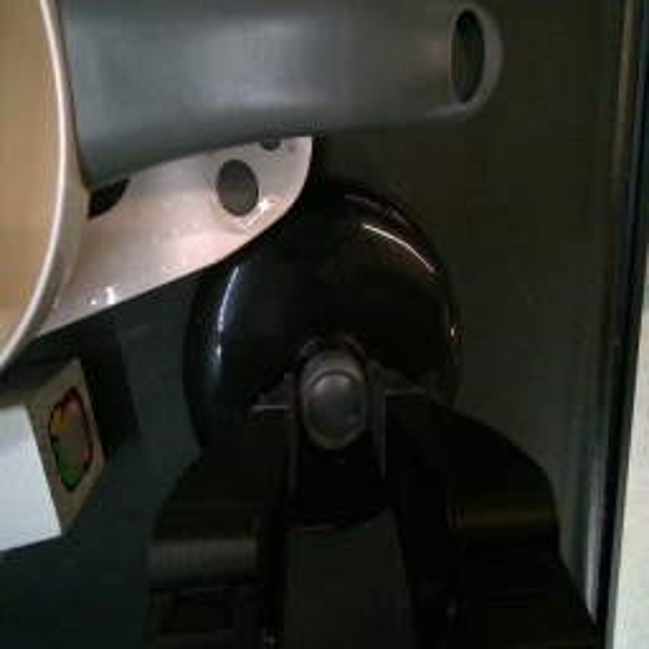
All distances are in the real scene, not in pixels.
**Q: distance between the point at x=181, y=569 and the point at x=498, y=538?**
~2.2in.

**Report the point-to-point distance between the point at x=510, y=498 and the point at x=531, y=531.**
~0.2in.

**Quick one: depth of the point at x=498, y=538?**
~2.8in.

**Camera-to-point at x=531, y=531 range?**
~2.8in.

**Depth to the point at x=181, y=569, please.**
~2.7in.

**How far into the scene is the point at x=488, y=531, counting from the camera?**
~2.8in.

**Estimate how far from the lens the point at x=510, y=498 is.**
~2.8in.

